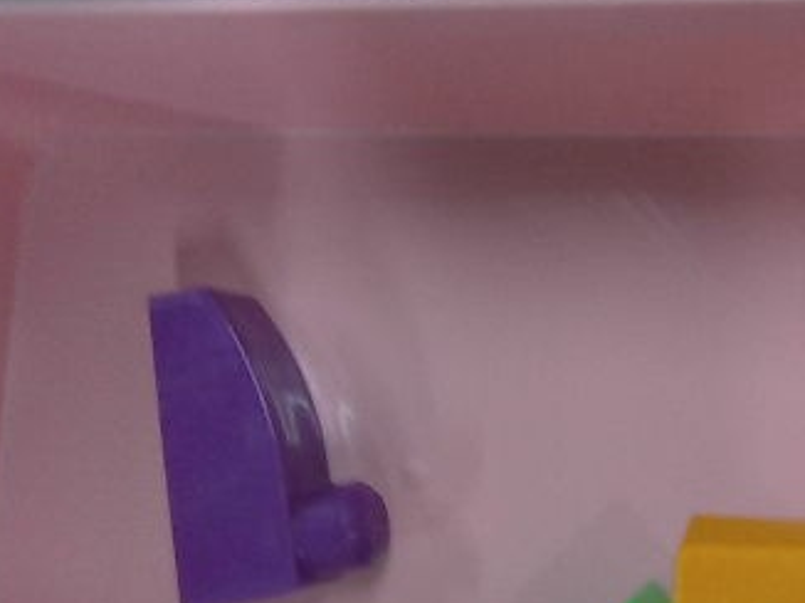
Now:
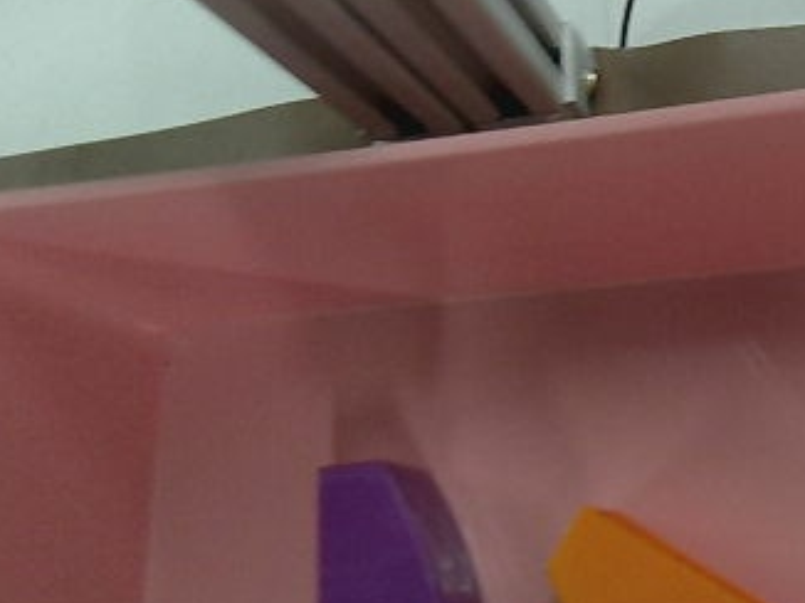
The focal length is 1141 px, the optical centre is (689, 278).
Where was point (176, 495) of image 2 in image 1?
[34, 291]
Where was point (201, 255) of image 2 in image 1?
[51, 77]
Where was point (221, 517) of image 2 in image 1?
[75, 314]
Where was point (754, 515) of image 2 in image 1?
[547, 352]
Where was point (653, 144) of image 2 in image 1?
[448, 25]
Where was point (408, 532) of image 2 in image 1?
[234, 342]
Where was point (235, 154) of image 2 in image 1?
out of view
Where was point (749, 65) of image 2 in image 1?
out of view
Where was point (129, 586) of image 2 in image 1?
out of view
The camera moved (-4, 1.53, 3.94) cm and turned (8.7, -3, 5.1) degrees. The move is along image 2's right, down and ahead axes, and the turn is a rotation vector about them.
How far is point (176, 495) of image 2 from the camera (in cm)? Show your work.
In image 1: (34, 291)
Lens distortion: small
Without the rotation = (34, 291) rotated by (-8.7, 3, -5.1) degrees = (112, 518)
Parallax in x = 112 - 176 = -64 px
Pixels from centre = 112 - 689 = -577 px
Depth = (focal length * move right - pixels from centre * move ahead) / parallax = (1141 * (-4) - (-577) * 3.94) / (-64) = (-4564 - (-2273.38)) / (-64) = -2290.62 / (-64) = 35.8 cm
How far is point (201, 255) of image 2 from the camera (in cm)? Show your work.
In image 1: (51, 77)
Lens distortion: small
Without the rotation = (51, 77) rotated by (-8.7, 3, -5.1) degrees = (127, 308)
Parallax in x = 127 - 201 = -74 px
Pixels from centre = 127 - 689 = -562 px
Depth = (focal length * move right - pixels from centre * move ahead) / parallax = (1141 * (-4) - (-562) * 3.94) / (-74) = (-4564 - (-2214.28)) / (-74) = -2349.72 / (-74) = 31.8 cm
